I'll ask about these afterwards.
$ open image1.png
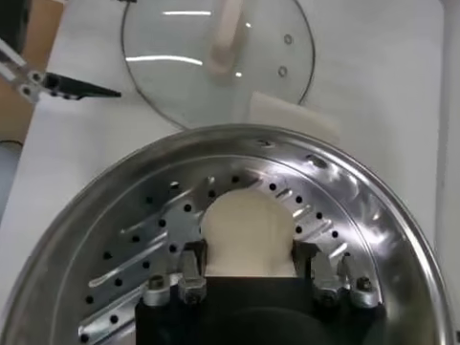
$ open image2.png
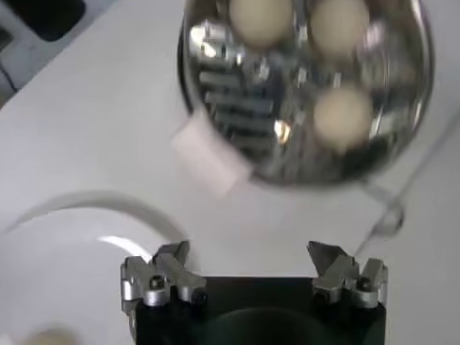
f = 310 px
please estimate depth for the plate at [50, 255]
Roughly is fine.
It's 458mm away.
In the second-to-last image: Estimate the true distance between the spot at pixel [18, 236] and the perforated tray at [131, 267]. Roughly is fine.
Straight line: 213mm.
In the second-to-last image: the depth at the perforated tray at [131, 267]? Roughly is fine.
I'd say 253mm.
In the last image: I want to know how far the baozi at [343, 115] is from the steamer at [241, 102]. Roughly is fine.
It comes to 123mm.
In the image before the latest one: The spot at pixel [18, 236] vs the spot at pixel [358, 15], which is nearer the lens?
That would be the spot at pixel [18, 236].
